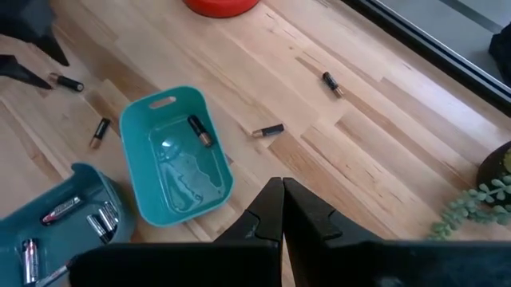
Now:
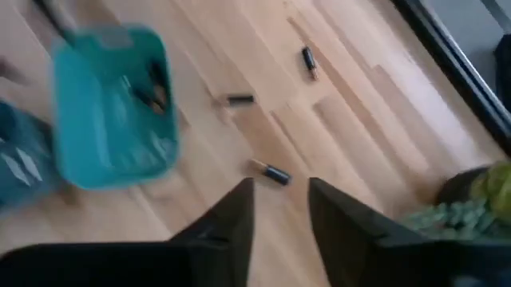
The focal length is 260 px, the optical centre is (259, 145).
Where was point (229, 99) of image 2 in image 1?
[262, 130]
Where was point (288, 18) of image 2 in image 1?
[296, 57]
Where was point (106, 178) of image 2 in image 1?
[172, 218]
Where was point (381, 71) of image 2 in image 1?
[387, 82]
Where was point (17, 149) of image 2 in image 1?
[96, 207]
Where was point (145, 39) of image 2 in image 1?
[188, 96]
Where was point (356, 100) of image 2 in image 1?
[372, 110]
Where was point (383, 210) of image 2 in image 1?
[425, 203]
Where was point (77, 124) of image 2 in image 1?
[144, 175]
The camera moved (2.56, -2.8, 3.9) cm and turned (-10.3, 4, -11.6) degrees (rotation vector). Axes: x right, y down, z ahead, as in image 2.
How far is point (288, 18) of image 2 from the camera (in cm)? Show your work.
In image 1: (296, 57)
Lens distortion: small
Without the rotation = (296, 57) rotated by (10.3, -4, 11.6) degrees = (303, 11)
Parallax in x = 303 − 288 = 15 px
Pixels from centre = 303 − 259 = 44 px
Depth = (focal length × move right − pixels from centre × move ahead) ÷ parallax = (260 × 2.56 − 44 × 3.9) ÷ 15 = (665.6 − 171.6) ÷ 15 = 494 ÷ 15 = 32.9 cm
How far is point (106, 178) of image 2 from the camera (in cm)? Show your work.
In image 1: (172, 218)
Lens distortion: small
Without the rotation = (172, 218) rotated by (10.3, -4, 11.6) degrees = (146, 151)
Parallax in x = 146 − 106 = 40 px
Pixels from centre = 146 − 259 = -113 px
Depth = (focal length × move right − pixels from centre × move ahead) ÷ parallax = (260 × 2.56 − (-113) × 3.9) ÷ 40 = (665.6 − (-440.7)) ÷ 40 = 1106.3 ÷ 40 = 27.7 cm
